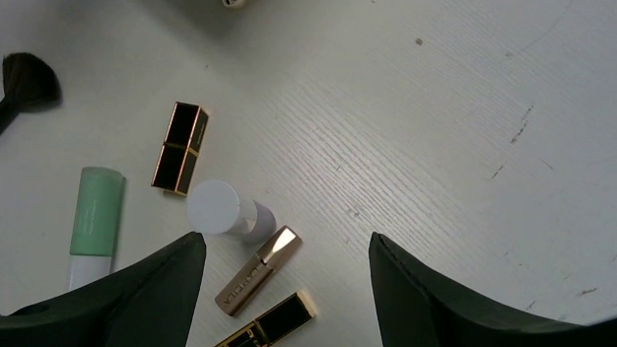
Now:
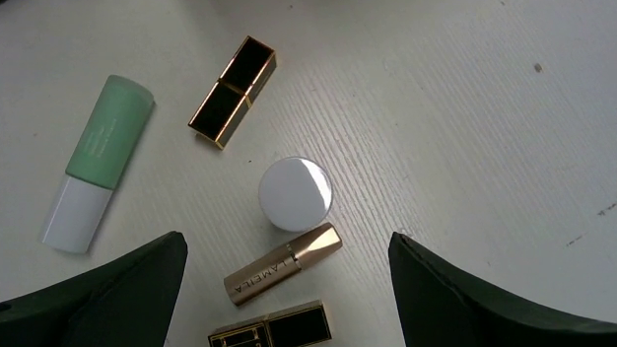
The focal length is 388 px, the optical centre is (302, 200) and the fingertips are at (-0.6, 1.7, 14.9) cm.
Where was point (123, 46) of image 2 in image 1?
[88, 143]
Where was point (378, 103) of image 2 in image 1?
[298, 116]
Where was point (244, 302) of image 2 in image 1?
[236, 311]
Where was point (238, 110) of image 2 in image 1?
[186, 162]
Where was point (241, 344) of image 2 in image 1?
[242, 345]
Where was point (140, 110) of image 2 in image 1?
[113, 187]
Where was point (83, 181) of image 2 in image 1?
[85, 256]
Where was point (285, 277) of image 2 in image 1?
[262, 280]
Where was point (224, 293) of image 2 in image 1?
[218, 308]
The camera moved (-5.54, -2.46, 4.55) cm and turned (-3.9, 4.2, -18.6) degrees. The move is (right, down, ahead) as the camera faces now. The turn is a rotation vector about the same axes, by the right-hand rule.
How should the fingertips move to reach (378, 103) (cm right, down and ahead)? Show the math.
Same point in image 1: (298, 116)
Lens distortion: small
With the camera's turn undone = (298, 116) rotated by (3.9, -4.2, 18.6) degrees = (302, 87)
Parallax in x = 302 - 378 = -76 px
Pixels from centre = 302 - 302 = 0 px
Depth = (focal length * move right - pixels from centre * move ahead) / parallax = (388 * (-5.54) - 0 * 4.55) / (-76) = (-2149.52 - 0) / (-76) = -2149.52 / (-76) = 28.3 cm
Right of the camera = (x - centre x) * depth / focal length = (378 - 302) * 28.3 / 388 = 5.5 cm
Down from the camera = (y - centre y) * depth / focal length = (103 - 200) * 28.3 / 388 = -7.1 cm
From the fingertips = (right, down, depth) - fingertips = (5.5, -7.1, 28.3) - (-0.6, 1.7, 14.9) = (6.1, -8.8, 13.4) cm
Is that point where the fingertips would close? no
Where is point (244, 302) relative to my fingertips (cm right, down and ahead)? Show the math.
Same point in image 1: (236, 311)
Lens distortion: small
With the camera's turn undone = (236, 311) rotated by (3.9, -4.2, 18.6) degrees = (180, 254)
Parallax in x = 180 - 244 = -64 px
Pixels from centre = 180 - 302 = -122 px
Depth = (focal length * move right - pixels from centre * move ahead) / parallax = (388 * (-5.54) - (-122) * 4.55) / (-64) = (-2149.52 - (-555.1)) / (-64) = -1594.42 / (-64) = 24.9 cm
Right of the camera = (x - centre x) * depth / focal length = (244 - 302) * 24.9 / 388 = -3.7 cm
Down from the camera = (y - centre y) * depth / focal length = (302 - 200) * 24.9 / 388 = 6.5 cm
From the fingertips = (right, down, depth) - fingertips = (-3.7, 6.5, 24.9) - (-0.6, 1.7, 14.9) = (-3.1, 4.8, 10.0) cm
Is that point where the fingertips would close? no
